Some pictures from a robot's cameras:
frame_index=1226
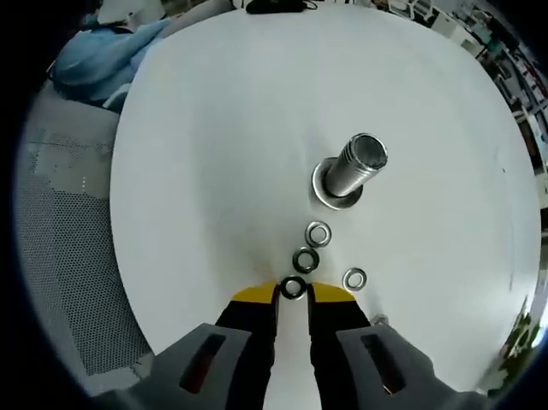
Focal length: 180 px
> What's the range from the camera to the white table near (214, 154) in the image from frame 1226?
Approximately 13.5 cm.
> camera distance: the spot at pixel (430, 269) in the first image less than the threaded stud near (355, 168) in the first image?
No.
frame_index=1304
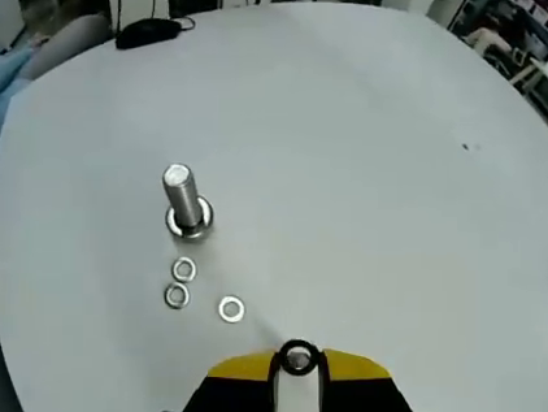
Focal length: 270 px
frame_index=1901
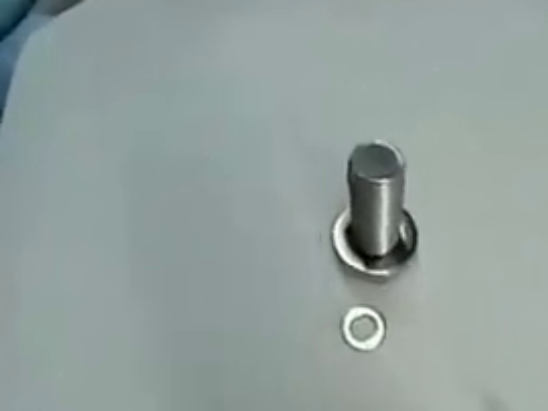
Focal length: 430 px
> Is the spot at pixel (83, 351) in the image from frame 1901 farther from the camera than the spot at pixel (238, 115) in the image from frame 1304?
No.
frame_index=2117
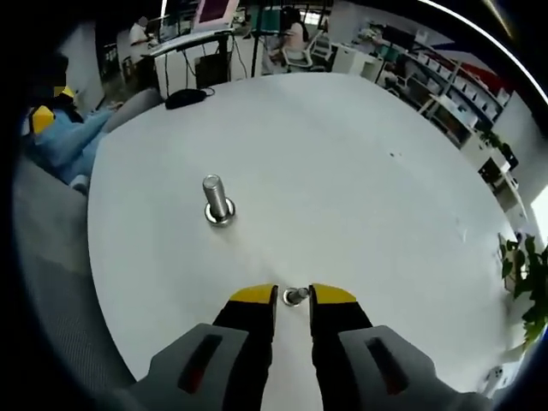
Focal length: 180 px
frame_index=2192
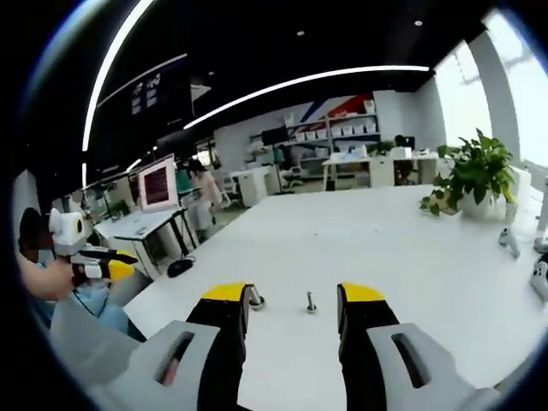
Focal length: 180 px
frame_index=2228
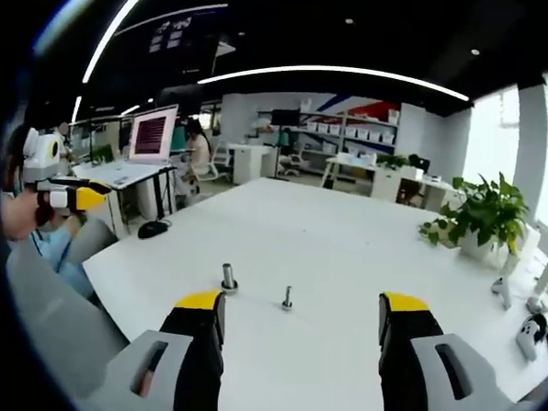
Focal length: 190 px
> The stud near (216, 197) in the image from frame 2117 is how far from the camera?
Approximately 16.4 cm.
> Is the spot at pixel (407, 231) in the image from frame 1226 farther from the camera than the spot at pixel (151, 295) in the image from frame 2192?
No.
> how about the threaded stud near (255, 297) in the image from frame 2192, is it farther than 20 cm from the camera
Yes.
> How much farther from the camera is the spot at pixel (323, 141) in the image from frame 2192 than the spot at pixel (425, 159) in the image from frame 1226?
500.8 cm.
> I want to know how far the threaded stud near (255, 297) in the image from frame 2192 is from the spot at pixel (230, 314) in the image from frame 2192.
Approximately 31.9 cm.
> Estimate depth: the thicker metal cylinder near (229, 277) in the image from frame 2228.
Approximately 35.1 cm.
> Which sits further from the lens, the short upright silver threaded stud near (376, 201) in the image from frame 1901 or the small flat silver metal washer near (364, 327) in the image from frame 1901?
The small flat silver metal washer.
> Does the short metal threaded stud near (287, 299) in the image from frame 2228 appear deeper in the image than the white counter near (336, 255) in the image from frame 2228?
No.
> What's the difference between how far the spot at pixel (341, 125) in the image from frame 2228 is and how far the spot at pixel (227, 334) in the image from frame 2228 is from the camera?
Approximately 455.1 cm.
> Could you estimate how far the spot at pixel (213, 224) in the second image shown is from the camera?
Approximately 21.1 cm.
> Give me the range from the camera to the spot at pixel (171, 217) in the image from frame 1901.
Approximately 22.0 cm.
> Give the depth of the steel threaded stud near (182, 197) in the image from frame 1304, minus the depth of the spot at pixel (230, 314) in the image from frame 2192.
9.0 cm.
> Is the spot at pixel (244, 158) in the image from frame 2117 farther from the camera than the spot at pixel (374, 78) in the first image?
Yes.
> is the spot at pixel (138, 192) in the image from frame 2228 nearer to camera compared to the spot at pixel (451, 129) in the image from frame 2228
Yes.
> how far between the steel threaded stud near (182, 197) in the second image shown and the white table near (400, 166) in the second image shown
Approximately 22.0 cm.
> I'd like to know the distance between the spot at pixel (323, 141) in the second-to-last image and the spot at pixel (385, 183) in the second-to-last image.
Approximately 299.2 cm.
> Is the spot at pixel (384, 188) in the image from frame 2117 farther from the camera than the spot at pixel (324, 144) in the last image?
No.
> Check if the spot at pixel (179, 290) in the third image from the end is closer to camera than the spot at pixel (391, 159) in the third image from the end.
Yes.
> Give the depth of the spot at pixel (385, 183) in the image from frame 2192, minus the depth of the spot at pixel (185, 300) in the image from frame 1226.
252.6 cm.
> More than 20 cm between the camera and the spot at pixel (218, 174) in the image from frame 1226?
No.
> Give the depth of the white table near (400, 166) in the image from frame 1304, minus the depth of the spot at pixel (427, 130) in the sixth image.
-347.1 cm.
